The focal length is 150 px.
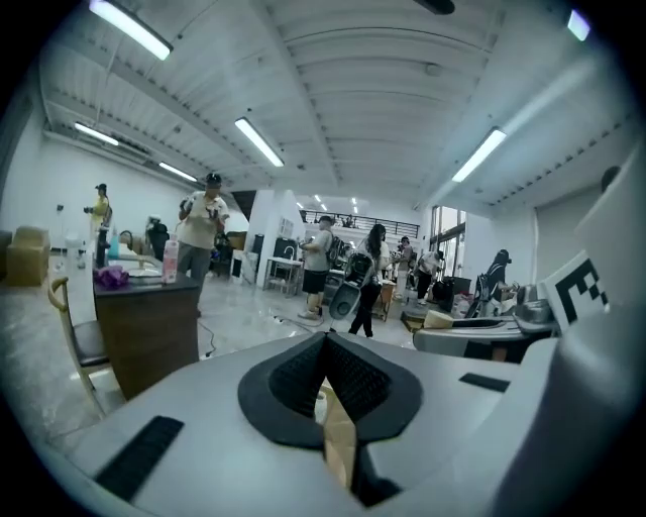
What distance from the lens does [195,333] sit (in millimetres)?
612

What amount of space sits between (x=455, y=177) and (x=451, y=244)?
13.707ft

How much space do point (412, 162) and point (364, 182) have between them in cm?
123.5

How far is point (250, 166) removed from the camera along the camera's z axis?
2.90m

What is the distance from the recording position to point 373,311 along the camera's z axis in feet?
9.50

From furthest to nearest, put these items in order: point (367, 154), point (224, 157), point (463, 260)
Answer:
point (463, 260), point (224, 157), point (367, 154)

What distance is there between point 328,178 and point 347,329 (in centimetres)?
318.2

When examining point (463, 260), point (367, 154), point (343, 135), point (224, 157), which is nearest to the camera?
point (343, 135)

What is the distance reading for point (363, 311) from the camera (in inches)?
68.64

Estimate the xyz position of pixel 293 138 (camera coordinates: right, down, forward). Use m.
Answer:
(-0.513, -1.989, 2.163)

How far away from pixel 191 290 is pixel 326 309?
2492 millimetres

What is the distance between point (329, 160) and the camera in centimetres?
240.1

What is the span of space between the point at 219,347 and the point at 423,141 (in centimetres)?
342.6

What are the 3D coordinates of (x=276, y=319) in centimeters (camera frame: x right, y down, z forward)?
(-64.5, 83.9, 193.3)

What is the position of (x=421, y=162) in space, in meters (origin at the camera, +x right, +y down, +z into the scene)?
(1.628, -1.598, 2.061)

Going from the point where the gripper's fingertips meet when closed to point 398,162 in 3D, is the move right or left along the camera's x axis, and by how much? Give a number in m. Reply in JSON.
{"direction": "right", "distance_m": 1.286}

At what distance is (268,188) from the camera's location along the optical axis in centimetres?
375.4

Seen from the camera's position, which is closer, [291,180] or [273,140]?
[273,140]

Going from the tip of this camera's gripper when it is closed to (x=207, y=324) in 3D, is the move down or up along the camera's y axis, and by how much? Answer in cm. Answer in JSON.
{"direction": "down", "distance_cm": 68.8}

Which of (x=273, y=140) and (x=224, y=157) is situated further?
(x=224, y=157)

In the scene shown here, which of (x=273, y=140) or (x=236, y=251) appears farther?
(x=236, y=251)

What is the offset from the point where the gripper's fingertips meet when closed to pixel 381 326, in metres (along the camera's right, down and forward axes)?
(0.965, 1.128, 2.284)

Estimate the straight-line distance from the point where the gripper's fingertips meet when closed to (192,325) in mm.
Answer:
877

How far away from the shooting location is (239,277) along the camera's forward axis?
10.525 feet

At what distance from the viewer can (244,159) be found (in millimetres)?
2724

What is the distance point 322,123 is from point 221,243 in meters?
3.65

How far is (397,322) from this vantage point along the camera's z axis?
2638mm
